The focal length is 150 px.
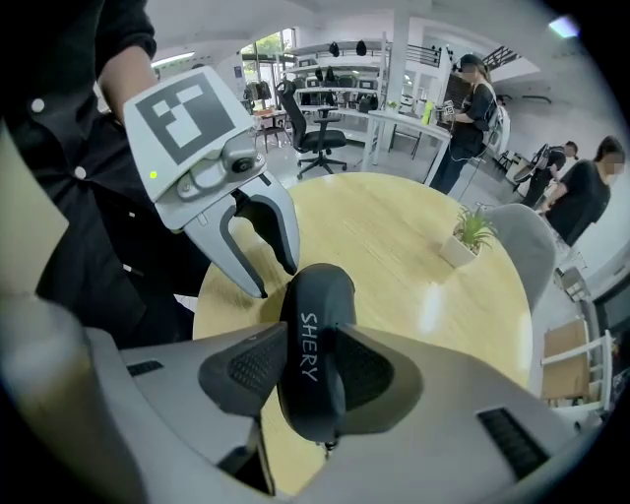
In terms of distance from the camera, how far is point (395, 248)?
0.21 meters

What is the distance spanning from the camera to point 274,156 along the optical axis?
2.44m

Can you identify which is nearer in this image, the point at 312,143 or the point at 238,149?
the point at 238,149

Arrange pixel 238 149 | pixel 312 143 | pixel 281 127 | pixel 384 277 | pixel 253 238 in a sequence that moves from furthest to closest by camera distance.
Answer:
pixel 281 127 > pixel 312 143 > pixel 253 238 > pixel 384 277 > pixel 238 149

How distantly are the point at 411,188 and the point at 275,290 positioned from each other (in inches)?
14.89

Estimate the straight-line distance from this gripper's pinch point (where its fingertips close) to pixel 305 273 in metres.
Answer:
0.04

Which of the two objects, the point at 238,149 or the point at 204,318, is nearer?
the point at 238,149

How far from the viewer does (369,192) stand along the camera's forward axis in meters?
0.30

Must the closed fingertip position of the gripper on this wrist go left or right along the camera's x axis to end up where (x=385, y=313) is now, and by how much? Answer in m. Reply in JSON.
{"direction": "right", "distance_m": 0.094}

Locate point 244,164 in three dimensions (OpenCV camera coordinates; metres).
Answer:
(-0.056, -0.070, 0.107)

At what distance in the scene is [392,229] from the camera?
0.24 m

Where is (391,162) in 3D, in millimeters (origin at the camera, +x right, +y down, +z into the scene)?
(1327, -1460, 2127)

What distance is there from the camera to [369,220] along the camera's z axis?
0.829ft

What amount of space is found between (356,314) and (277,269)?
123mm

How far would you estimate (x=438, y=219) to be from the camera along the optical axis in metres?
0.24

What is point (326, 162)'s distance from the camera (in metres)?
1.81

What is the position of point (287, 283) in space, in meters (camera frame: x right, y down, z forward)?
(-0.033, 0.047, 0.193)

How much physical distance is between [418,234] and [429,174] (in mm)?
1563

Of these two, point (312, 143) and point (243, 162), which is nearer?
point (243, 162)

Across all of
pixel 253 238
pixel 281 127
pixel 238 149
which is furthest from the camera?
pixel 281 127

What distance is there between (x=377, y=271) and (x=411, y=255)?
6.7 cm

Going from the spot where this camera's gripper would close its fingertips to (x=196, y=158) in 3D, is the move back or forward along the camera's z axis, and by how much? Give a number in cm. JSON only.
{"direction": "back", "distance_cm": 2.0}

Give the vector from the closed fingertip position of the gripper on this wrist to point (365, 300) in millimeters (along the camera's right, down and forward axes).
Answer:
(72, 11, 65)

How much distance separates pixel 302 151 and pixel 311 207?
5.640ft

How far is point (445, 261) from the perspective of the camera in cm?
19.0

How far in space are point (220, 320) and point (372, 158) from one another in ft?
8.80

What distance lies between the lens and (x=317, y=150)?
4.982 feet
